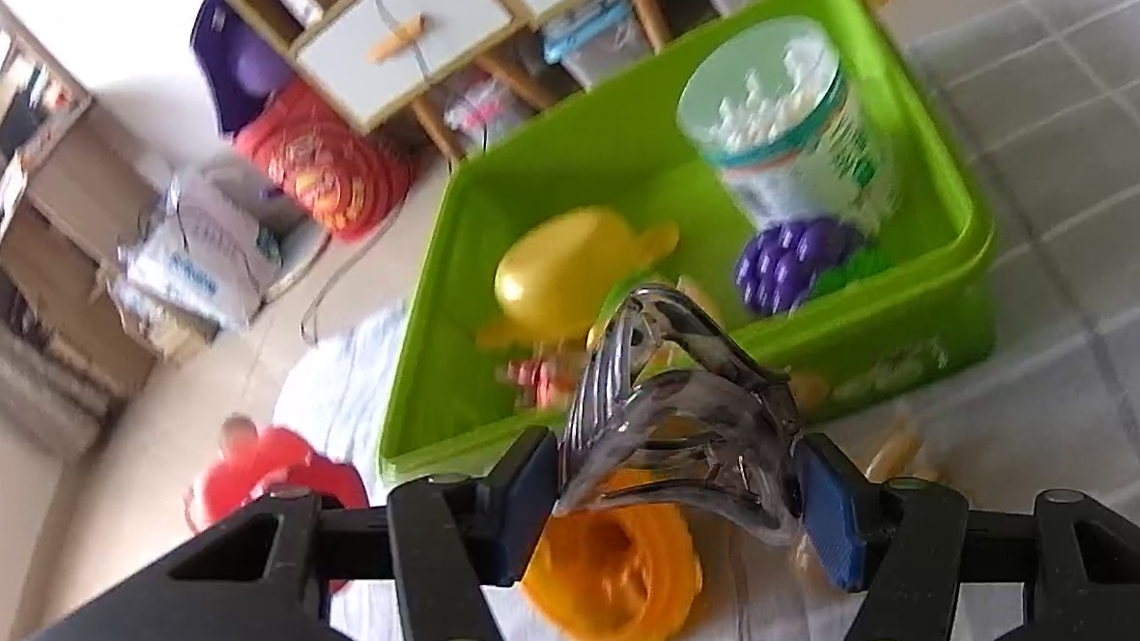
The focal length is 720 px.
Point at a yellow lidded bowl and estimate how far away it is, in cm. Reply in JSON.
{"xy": [559, 276], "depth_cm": 31.9}
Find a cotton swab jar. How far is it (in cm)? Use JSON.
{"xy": [790, 135], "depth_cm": 25.3}
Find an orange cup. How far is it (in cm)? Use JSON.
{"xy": [614, 565], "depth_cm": 25.6}
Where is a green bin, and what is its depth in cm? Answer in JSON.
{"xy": [966, 276], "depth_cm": 19.0}
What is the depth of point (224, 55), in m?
1.091
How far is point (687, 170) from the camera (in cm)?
39.5
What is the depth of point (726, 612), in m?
0.227
